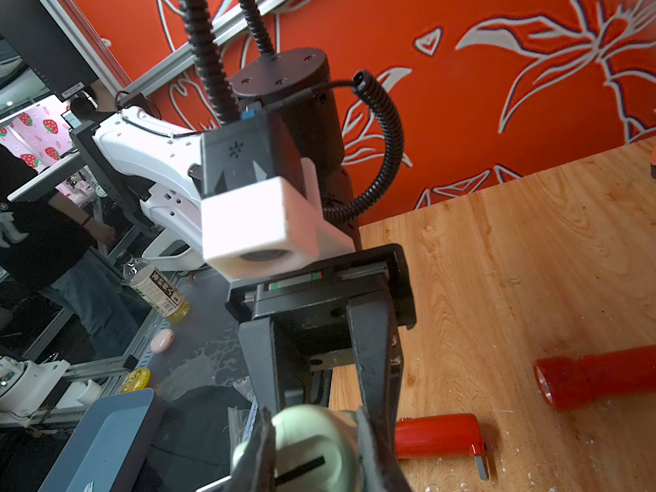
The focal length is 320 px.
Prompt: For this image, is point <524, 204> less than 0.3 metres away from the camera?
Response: no

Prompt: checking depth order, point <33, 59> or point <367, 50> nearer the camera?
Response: point <367, 50>

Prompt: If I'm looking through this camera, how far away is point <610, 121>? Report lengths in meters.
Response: 0.583 metres

